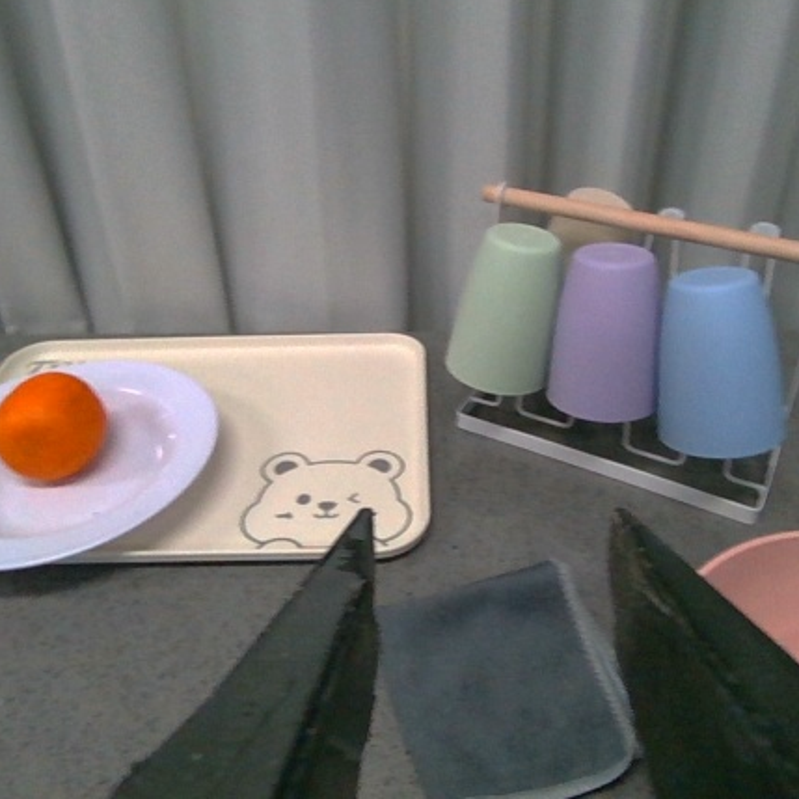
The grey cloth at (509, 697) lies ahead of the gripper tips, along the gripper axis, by 17.1 cm.
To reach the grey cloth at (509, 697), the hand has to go right.
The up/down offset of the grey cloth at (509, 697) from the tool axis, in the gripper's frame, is 27.6 cm down.
